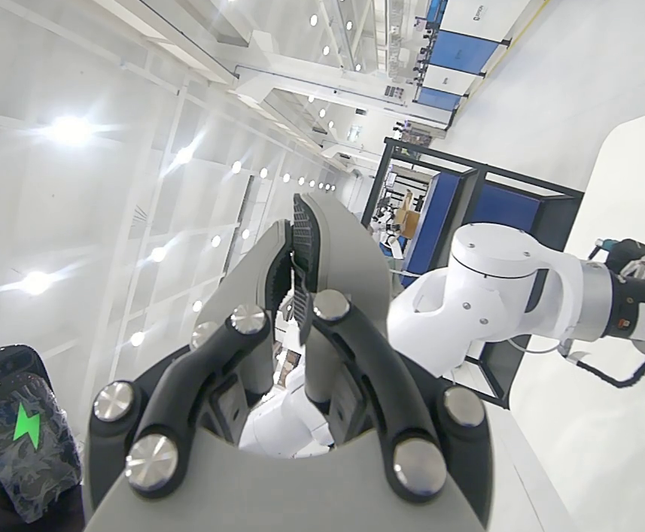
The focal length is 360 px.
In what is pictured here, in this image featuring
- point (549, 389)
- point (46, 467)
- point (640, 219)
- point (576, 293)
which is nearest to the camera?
point (576, 293)

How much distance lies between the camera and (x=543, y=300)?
37.4cm

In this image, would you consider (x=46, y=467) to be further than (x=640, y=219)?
No

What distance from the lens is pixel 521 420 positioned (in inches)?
29.25

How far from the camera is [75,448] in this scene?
1.641 feet

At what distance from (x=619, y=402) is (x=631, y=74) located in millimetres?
2322

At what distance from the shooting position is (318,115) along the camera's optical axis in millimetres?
6244

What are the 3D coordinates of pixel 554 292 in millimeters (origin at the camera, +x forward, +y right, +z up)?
(365, 221, -23)

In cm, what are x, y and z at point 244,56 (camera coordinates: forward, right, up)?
(461.8, -101.5, 293.4)

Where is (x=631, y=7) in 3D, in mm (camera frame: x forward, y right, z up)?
(2098, 1929, 1582)

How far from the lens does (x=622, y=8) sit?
219.7 centimetres

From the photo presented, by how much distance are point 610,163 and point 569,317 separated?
528mm

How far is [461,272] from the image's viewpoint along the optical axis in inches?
14.63

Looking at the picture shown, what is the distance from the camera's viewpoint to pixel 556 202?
147.2cm

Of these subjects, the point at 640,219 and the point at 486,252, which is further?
the point at 640,219

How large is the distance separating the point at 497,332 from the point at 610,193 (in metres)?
0.49

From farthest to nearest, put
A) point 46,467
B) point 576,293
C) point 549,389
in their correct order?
point 549,389 → point 46,467 → point 576,293

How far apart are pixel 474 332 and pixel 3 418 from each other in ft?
1.89

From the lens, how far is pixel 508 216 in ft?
5.52

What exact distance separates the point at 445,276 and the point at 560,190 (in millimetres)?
1102

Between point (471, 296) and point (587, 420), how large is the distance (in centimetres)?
36.3

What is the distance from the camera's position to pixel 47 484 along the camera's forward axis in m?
0.44

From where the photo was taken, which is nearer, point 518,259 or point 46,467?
point 518,259
